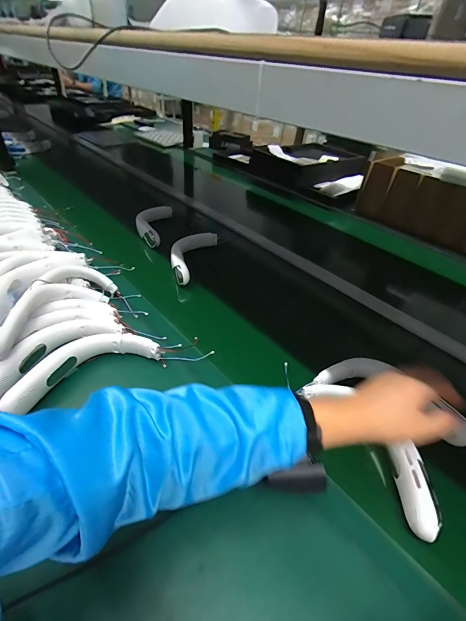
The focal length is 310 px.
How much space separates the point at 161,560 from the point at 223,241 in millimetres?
770

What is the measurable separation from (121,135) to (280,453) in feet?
8.73

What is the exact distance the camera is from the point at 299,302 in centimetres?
104.0

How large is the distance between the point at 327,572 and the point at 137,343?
41.4 cm

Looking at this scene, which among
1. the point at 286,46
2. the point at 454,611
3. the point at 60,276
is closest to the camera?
the point at 286,46

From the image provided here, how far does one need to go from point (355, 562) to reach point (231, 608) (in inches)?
5.67

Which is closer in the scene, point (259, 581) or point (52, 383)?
point (259, 581)

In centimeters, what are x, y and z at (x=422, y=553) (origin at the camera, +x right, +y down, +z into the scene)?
(23.5, 30.0, 38.8)

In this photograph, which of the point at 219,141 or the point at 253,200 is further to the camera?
the point at 219,141

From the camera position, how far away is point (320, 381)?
52.5cm

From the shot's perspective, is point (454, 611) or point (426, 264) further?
point (426, 264)

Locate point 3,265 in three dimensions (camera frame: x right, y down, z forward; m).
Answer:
(-0.441, -0.087, 0.603)

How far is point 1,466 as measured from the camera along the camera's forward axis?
20.4cm

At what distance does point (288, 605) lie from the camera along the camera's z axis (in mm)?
330

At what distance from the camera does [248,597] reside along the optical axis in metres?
0.33

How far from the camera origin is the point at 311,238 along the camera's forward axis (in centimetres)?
168.1

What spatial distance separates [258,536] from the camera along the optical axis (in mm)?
373

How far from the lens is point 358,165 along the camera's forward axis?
1345 mm

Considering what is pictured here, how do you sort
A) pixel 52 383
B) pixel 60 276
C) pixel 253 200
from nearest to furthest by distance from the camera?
pixel 52 383 < pixel 60 276 < pixel 253 200

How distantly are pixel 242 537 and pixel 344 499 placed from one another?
13.6 centimetres

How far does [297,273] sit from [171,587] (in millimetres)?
841

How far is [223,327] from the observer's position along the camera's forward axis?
102.3 cm

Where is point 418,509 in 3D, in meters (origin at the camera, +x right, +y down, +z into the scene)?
(0.224, 0.239, 0.378)
